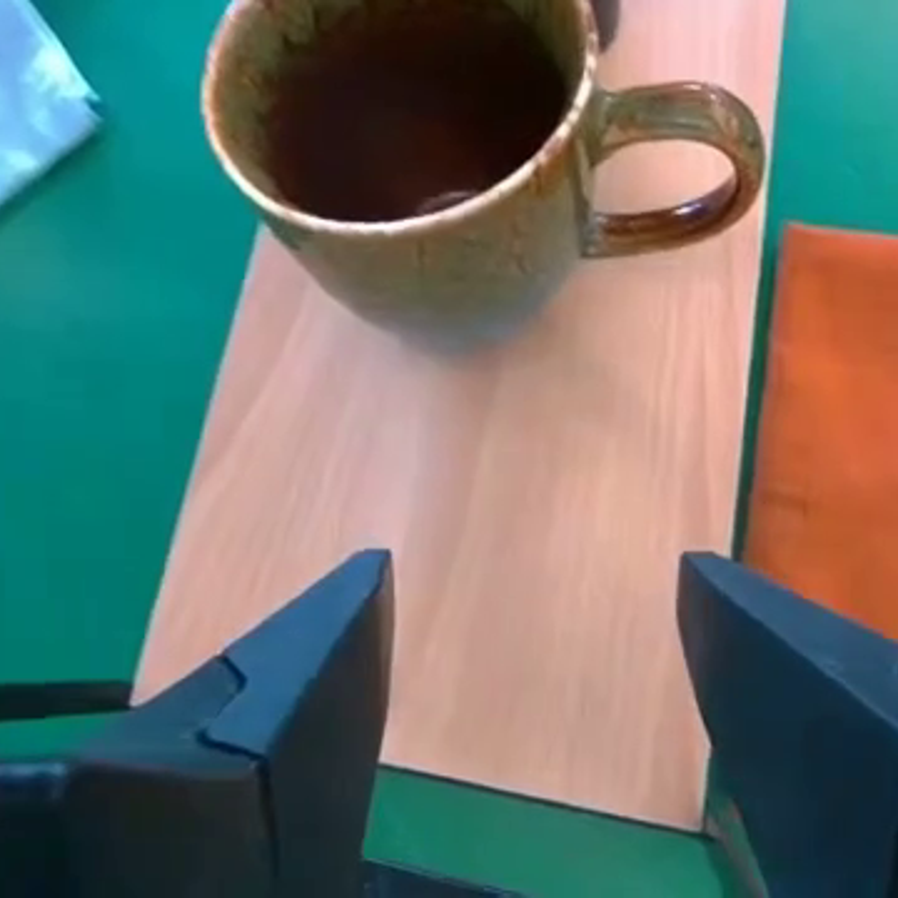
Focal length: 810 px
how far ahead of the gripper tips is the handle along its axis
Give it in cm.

12.4cm

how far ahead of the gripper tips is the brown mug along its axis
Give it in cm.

18.3cm

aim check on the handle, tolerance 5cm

No

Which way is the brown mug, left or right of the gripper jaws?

Left

